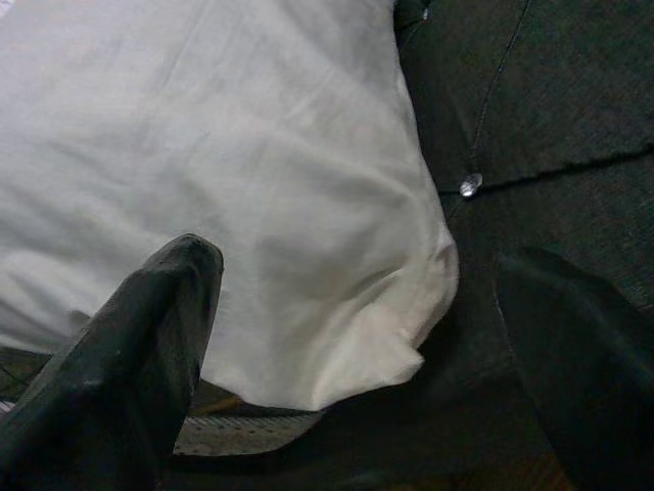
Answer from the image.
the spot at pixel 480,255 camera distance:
26.7 centimeters
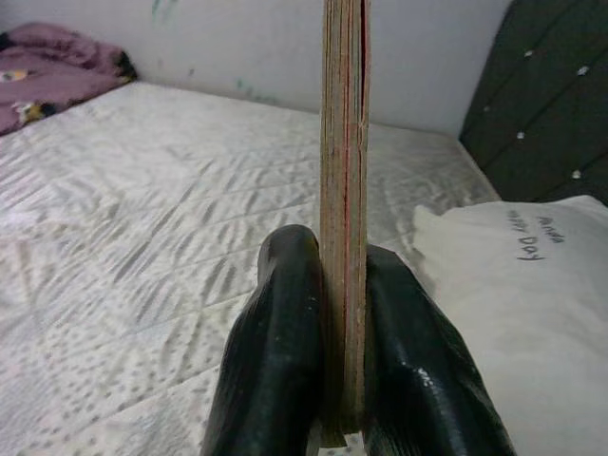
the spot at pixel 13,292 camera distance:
55.9 centimeters
